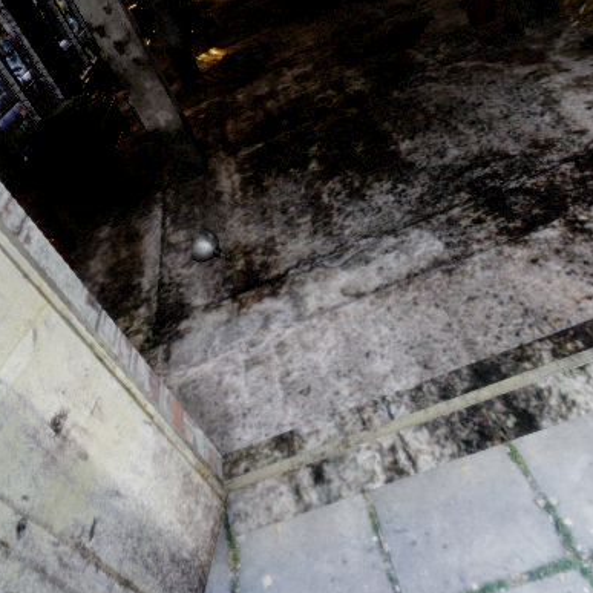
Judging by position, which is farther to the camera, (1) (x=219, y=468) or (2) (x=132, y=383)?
(1) (x=219, y=468)

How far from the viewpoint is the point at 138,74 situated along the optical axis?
22.0 ft

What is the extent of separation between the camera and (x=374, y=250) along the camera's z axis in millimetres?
5137

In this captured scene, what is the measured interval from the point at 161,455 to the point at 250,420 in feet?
3.89

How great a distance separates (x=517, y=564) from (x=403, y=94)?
6451 mm

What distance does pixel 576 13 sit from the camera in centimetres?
738

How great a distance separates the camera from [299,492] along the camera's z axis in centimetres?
370

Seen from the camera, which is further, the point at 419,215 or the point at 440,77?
the point at 440,77

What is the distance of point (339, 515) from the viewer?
11.7 feet

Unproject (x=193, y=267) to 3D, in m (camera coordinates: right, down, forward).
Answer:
(-1.30, -0.39, 6.07)

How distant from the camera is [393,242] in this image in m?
5.12

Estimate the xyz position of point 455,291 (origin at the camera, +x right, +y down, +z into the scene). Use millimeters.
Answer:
(1372, -73, 4399)

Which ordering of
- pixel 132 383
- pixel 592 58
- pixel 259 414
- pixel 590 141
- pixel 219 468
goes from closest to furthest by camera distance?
pixel 132 383
pixel 219 468
pixel 259 414
pixel 590 141
pixel 592 58

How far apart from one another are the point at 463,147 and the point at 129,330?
451cm

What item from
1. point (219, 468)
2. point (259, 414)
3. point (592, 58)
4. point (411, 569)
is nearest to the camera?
point (411, 569)

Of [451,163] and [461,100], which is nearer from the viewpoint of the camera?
[451,163]

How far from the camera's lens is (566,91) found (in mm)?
5986

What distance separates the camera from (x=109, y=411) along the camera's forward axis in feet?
8.86

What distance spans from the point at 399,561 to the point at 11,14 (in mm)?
12737

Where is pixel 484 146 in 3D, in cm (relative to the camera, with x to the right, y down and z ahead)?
(222, -180, 576)

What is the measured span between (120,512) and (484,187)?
14.8 ft

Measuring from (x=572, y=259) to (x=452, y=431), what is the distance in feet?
6.00

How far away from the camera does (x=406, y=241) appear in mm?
5067
